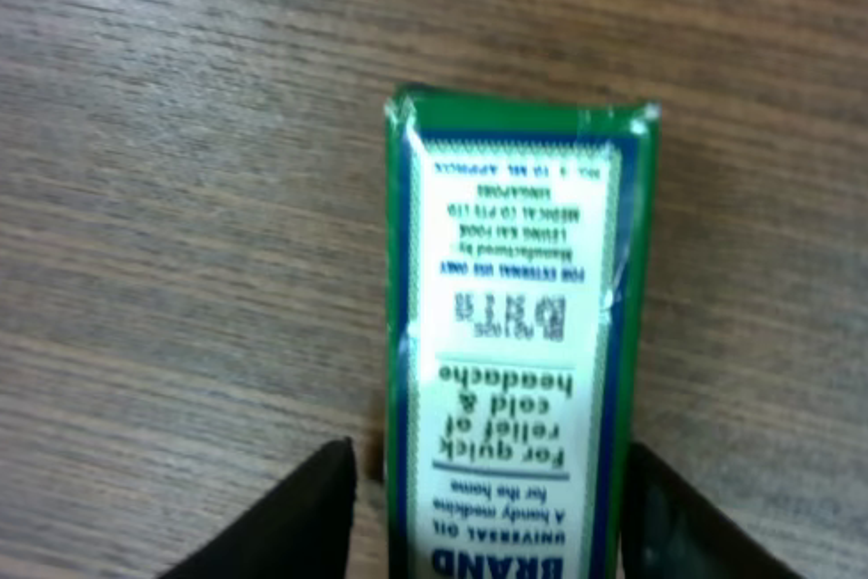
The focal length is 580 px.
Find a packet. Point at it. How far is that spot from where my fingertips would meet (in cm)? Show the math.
Where the fingertips would meet: pixel (485, 469), depth ≈ 9.5 cm
Packet: pixel (520, 176), depth ≈ 6.5 cm
Ahead = object depth − fingertip depth = 6.5 − 9.5 = -3.0 cm
Right of the fingertips ≈ 0.4 cm
Down from the fingertips ≈ -4.4 cm
Distance = √(ahead² + right² + down²) = √((-3.0)² + 0.4² + (-4.4)²) = 5.3 cm
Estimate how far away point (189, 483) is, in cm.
10.6
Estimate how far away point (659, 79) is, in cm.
8.7
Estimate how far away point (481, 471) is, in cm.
7.2
